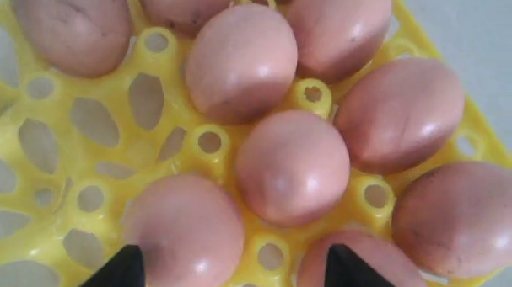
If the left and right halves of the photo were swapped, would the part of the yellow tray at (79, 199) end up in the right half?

yes

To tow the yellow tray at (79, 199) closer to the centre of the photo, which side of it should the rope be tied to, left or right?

right

